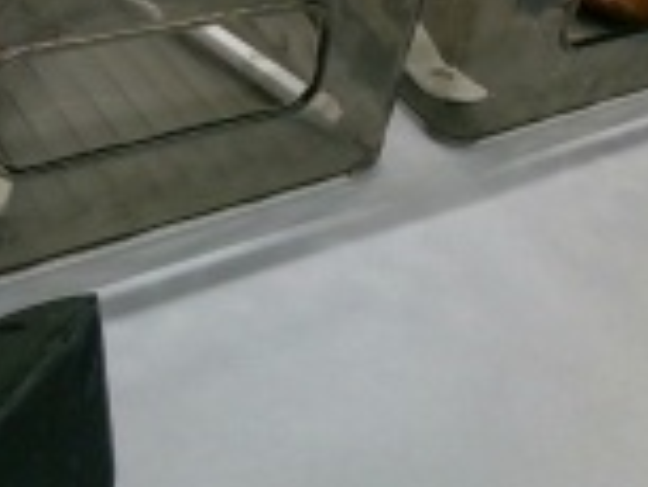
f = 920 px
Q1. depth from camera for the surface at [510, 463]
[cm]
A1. 20.8 centimetres

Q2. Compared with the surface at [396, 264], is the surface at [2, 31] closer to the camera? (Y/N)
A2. Y

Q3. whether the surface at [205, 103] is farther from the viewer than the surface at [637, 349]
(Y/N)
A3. Y

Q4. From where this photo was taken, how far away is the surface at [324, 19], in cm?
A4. 22.4 centimetres

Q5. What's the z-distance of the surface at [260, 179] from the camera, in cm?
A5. 25.1 centimetres

